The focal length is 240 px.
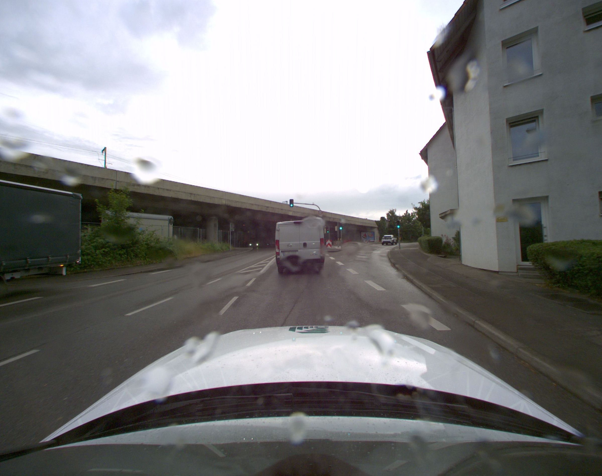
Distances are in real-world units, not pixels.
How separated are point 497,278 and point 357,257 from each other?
396 inches

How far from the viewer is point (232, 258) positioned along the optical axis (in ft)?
62.0

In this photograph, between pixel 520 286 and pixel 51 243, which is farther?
pixel 51 243

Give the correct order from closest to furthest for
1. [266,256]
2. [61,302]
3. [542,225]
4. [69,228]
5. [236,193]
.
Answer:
[61,302], [542,225], [69,228], [266,256], [236,193]

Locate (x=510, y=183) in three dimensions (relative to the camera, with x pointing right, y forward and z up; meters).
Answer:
(6.99, 7.93, 1.79)

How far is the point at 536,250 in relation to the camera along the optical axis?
6105 mm

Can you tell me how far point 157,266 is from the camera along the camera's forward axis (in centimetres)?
1394

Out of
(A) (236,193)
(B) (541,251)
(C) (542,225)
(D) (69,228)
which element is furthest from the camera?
(A) (236,193)

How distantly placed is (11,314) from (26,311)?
8.8 inches

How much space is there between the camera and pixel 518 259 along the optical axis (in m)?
7.97

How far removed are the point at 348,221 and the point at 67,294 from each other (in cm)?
5103

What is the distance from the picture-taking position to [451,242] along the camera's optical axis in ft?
56.9

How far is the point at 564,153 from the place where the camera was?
23.5 feet

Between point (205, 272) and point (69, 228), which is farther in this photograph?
point (205, 272)

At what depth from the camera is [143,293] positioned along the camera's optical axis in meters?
7.23

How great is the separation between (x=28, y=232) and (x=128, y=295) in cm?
360

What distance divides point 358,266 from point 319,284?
15.3 ft

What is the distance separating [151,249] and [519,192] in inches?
713

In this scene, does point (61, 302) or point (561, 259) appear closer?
point (561, 259)

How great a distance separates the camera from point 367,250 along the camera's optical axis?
23.6m

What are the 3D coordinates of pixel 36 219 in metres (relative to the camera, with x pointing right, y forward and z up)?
(-7.97, 7.49, 0.55)

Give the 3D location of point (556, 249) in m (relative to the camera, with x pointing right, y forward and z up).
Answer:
(5.87, 5.47, -0.25)

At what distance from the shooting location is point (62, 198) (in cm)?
826
